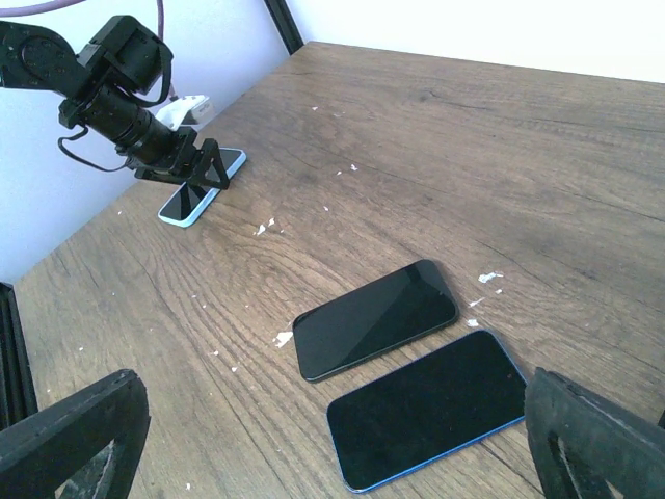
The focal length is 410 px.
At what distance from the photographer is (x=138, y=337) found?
1.550ft

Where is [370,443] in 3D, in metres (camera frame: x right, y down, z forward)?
(0.029, 0.142, 0.296)

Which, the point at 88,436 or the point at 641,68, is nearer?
the point at 88,436

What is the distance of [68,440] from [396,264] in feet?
1.14

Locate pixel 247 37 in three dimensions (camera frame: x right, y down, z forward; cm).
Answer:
(-16.6, -42.4, 80.7)

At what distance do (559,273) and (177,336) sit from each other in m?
0.39

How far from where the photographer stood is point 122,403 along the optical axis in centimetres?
8.2

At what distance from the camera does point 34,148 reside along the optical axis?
2.177 ft

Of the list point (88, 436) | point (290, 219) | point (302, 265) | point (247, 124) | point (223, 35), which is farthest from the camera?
point (223, 35)

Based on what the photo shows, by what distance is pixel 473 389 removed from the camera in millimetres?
292

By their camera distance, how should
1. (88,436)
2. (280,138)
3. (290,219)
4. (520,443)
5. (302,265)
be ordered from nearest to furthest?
(88,436) < (520,443) < (302,265) < (290,219) < (280,138)

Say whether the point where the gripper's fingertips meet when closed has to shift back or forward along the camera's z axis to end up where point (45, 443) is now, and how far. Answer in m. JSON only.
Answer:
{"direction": "back", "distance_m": 0.033}

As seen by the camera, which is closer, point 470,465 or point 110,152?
point 470,465

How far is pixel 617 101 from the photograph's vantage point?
1.372 ft

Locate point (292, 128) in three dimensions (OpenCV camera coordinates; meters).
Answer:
(-0.059, -0.189, 0.633)

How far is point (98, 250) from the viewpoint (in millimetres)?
632

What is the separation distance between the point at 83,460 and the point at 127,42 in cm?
49.5

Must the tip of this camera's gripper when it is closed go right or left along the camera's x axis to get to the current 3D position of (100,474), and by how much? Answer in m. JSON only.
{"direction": "left", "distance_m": 0.048}

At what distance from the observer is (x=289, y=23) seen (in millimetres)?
825

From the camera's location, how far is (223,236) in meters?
0.53

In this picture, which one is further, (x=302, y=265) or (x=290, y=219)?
(x=290, y=219)

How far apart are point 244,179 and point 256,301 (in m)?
0.23

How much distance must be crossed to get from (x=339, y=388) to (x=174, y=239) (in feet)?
1.14

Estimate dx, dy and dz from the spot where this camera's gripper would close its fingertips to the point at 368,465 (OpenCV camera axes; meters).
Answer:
(0.025, 0.120, 0.193)

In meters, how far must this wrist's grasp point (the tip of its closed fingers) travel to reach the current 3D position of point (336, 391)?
0.26

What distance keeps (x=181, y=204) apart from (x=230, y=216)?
0.10 metres

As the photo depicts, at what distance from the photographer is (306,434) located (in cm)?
32.7
